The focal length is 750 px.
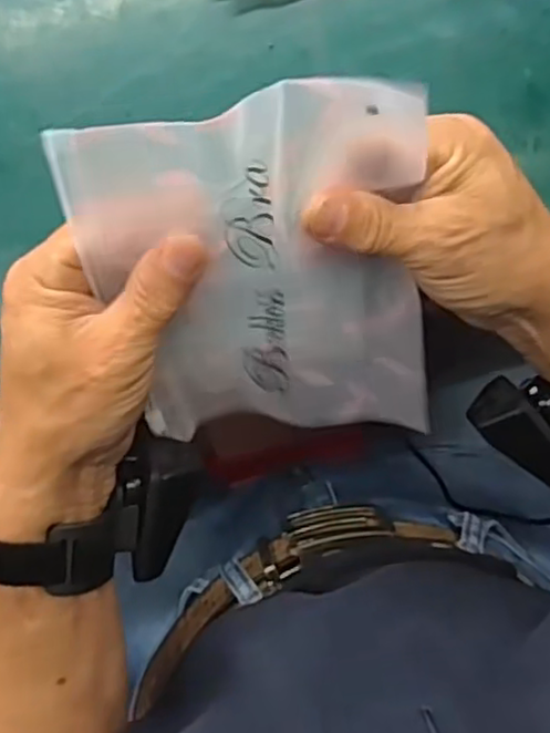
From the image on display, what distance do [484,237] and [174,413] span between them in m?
0.178

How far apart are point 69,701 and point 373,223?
0.822 ft

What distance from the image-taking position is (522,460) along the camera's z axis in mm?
376

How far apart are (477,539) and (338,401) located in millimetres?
147

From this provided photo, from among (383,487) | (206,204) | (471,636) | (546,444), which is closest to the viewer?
(206,204)

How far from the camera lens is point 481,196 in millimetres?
297

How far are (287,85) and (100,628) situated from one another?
0.255m

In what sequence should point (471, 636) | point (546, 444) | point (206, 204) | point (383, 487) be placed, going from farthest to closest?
1. point (383, 487)
2. point (546, 444)
3. point (471, 636)
4. point (206, 204)

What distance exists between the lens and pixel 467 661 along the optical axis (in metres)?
0.300

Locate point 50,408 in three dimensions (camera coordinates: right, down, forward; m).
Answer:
(-0.089, 0.016, 0.293)

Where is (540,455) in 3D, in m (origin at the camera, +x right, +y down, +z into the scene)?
(0.128, 0.042, 0.372)

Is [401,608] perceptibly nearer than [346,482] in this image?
Yes

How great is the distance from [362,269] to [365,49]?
13.6cm

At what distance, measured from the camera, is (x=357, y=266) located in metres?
0.336

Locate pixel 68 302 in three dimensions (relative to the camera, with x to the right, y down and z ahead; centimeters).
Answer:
(-8.3, -2.6, 29.6)

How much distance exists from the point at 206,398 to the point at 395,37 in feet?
0.714

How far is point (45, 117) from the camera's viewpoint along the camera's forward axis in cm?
39.0

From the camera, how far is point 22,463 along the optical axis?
11.79 inches

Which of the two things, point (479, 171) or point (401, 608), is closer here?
point (479, 171)

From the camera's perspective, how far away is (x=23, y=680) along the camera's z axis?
0.334 m

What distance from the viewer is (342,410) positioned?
15.55 inches

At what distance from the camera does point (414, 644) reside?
0.312 metres

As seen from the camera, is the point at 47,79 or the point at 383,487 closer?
the point at 47,79
